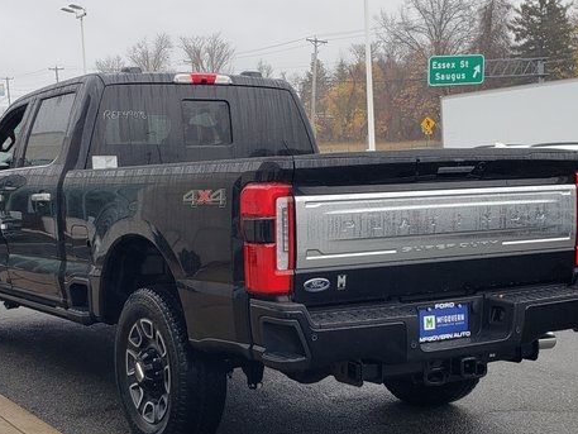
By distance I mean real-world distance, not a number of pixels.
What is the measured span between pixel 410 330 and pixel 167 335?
127 centimetres

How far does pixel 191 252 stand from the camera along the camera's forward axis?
4.31 m

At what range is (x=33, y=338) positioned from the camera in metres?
8.23

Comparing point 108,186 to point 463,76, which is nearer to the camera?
point 108,186

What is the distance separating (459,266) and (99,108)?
8.92 feet

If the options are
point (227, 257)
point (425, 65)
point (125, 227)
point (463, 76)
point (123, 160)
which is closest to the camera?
point (227, 257)

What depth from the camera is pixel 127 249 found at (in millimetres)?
5078

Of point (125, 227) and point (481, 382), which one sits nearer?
point (125, 227)

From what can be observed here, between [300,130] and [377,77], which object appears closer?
[300,130]

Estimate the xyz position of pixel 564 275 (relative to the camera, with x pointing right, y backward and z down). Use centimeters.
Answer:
(149, -481, 32)

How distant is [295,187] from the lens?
387cm

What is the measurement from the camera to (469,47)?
7440cm

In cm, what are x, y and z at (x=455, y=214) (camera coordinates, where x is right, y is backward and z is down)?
(81, -431, -1)

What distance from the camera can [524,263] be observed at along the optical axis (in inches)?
182

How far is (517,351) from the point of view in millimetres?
4516

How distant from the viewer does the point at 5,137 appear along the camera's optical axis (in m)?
7.05

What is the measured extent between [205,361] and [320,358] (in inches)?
33.6

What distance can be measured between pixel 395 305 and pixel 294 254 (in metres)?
0.62

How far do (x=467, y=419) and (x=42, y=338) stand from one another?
445 cm

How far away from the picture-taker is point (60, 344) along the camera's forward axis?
793 centimetres

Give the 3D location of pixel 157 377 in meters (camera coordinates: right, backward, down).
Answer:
(-0.71, -4.72, 0.87)

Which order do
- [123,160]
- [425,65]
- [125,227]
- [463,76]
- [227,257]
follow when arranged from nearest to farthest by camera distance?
[227,257] → [125,227] → [123,160] → [463,76] → [425,65]

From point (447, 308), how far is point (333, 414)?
1.63m
